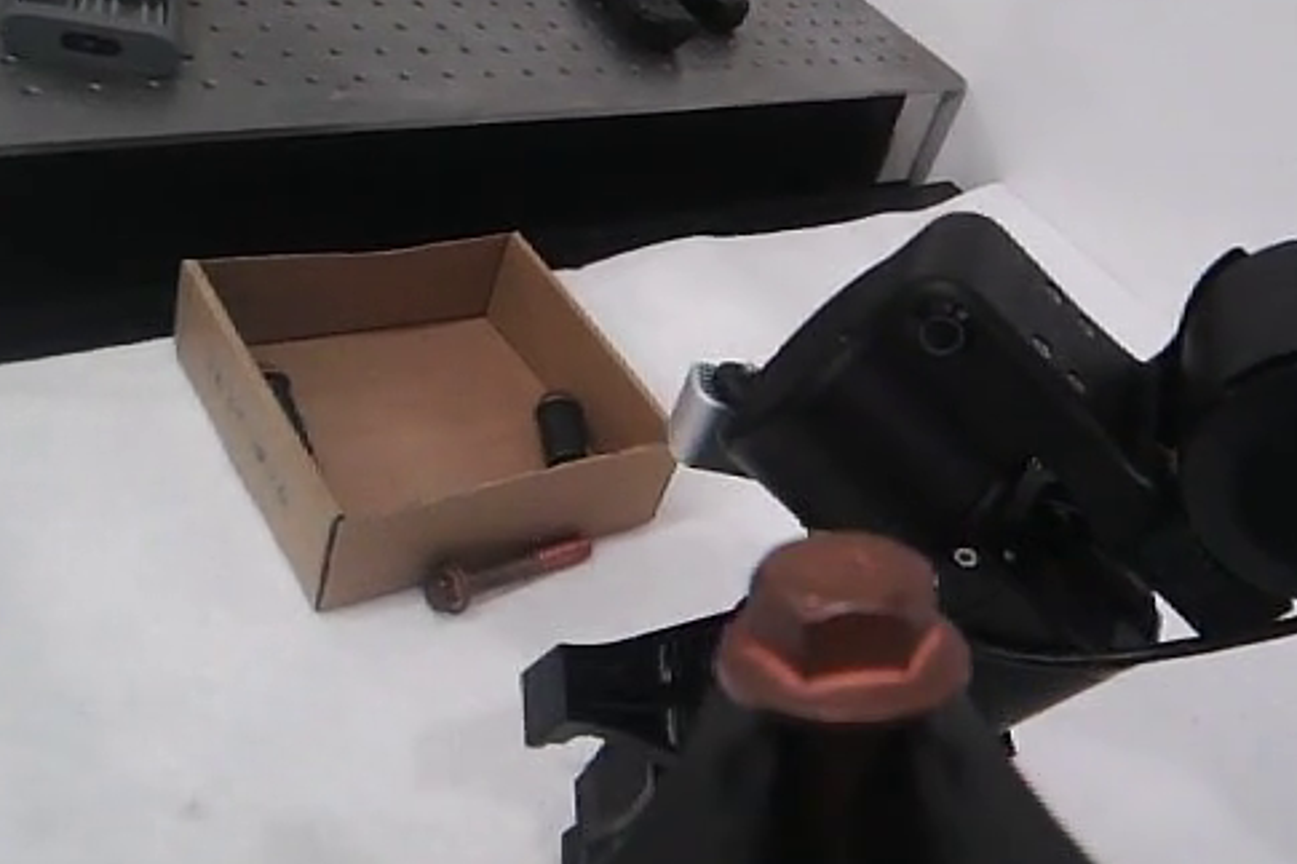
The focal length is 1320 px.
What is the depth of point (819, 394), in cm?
27.8
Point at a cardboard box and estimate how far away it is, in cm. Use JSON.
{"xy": [474, 522], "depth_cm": 49.9}
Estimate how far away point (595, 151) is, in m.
0.74
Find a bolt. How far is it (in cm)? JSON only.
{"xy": [504, 573], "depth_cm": 51.7}
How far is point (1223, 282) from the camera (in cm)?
29.3
